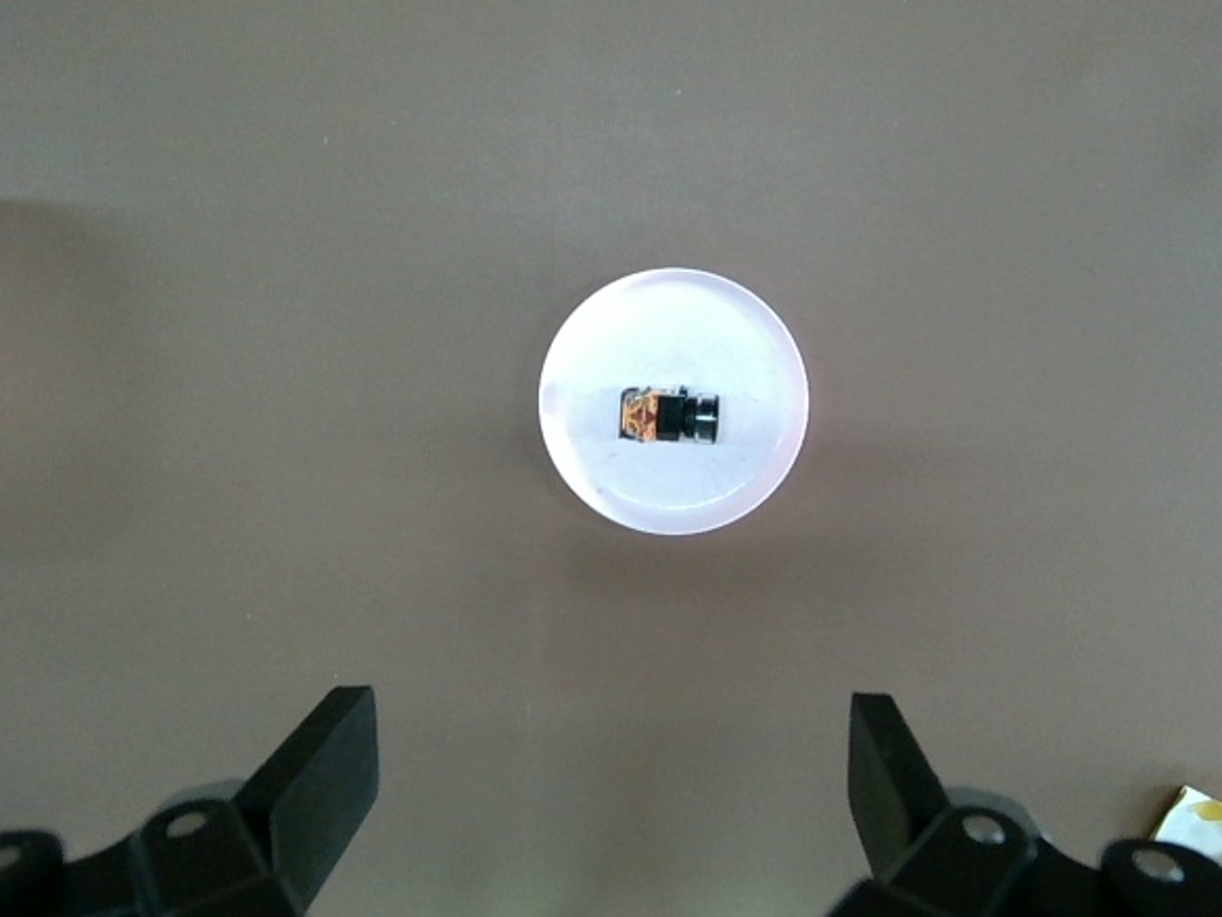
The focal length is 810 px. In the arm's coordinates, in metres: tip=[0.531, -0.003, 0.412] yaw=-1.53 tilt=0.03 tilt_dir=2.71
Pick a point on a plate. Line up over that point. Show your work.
Plate: pixel (690, 331)
Spot straight below the gripper: (659, 426)
Error right in the image ~ 0.023 m
Error up in the image ~ 0.064 m
Image right, in the arm's axes = (cos(yaw), sin(yaw)) = (cos(-1.53), sin(-1.53)) = (0.041, -0.999)
Image up, in the arm's axes = (-sin(yaw), cos(yaw)) = (0.999, 0.041)
Move = error right * image right + error up * image up = 0.023 * (0.041, -0.999) + 0.064 * (0.999, 0.041) = (0.065, -0.020) m
Target = tip + move = (0.531, -0.003) + (0.065, -0.020) = (0.596, -0.023) m
Distance to move = sqrt(0.065**2 + (-0.020)**2) = 0.068 m
Lined up before moving (within 0.02 m)? 0.068 >= 0.02, so no
